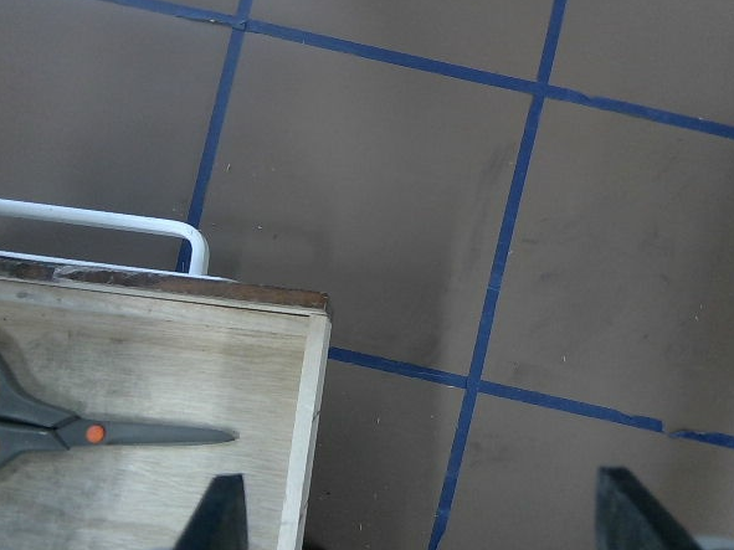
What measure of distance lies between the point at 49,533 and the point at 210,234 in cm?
22.8

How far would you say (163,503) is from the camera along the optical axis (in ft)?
1.117

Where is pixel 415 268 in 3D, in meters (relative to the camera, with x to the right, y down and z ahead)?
(0.038, -0.005, 0.455)

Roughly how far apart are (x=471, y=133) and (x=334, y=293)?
16.6cm

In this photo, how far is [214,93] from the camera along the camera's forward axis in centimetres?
45.7

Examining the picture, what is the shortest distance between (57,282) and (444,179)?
0.922ft

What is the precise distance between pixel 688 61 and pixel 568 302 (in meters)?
0.213

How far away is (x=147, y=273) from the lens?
296mm

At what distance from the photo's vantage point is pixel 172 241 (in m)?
0.458

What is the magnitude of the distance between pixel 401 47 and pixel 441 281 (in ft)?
0.613

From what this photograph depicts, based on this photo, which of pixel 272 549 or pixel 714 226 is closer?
pixel 272 549

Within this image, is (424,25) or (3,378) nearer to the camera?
(3,378)

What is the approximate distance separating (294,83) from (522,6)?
0.621 ft

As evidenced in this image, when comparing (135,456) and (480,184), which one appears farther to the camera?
(480,184)

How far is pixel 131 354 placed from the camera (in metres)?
0.354

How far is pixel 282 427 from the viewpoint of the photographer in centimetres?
34.8

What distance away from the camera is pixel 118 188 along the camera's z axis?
45.9cm

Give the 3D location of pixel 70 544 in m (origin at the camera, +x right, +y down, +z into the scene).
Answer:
(-0.173, 0.157, 0.336)

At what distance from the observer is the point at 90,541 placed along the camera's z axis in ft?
1.103

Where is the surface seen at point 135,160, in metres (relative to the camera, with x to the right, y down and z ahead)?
(-0.183, -0.091, 0.458)

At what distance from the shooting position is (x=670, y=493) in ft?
1.484
